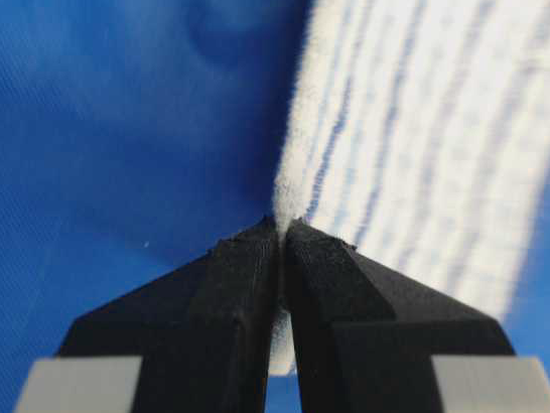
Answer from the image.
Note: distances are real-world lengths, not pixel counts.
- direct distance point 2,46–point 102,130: 4 cm
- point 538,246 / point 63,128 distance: 18 cm
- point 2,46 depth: 21 cm
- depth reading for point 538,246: 25 cm
